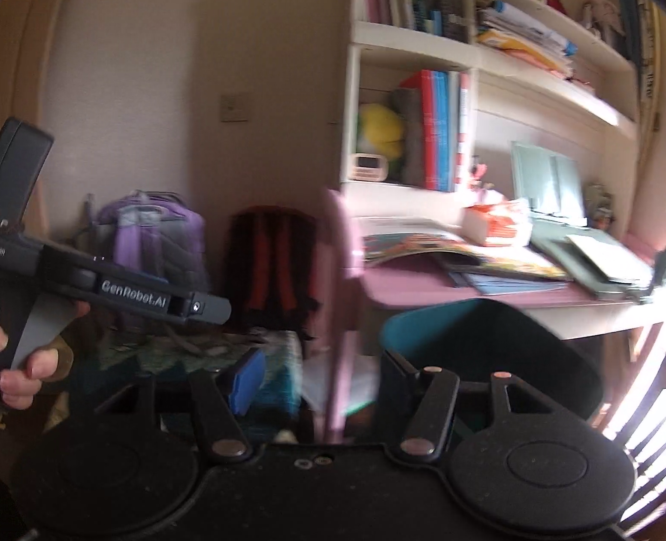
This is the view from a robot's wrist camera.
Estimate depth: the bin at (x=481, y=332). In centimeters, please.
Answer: 40 centimeters
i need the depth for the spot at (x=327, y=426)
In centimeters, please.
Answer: 58 centimeters
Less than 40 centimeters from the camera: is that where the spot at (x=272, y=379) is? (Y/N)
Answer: N
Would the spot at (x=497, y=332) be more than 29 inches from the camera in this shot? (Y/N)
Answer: N
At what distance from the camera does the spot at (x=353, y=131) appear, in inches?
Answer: 26 inches
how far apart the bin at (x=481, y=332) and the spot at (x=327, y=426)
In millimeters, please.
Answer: 362 millimeters
